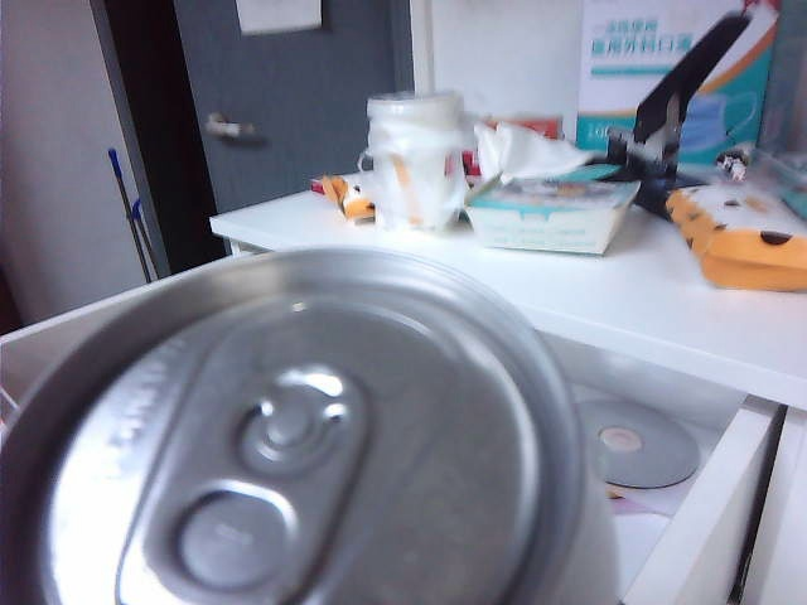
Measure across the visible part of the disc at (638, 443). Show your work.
Actual size ≈ 8.1 cm
Edge pixels: (595, 443), (695, 443)
Size in pixels = 695 - 595 = 100 px
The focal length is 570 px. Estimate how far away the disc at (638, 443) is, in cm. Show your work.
Distance = focal length × actual size / size in pixels = 570 × 8.1 / 100 = 46.2 cm
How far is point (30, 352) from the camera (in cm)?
51.9
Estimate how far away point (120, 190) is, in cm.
199.8
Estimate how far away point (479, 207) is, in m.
0.488
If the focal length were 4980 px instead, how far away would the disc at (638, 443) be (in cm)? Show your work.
Distance = focal length × actual size / size in pixels = 4980 × 8.1 / 100 = 403.4 cm
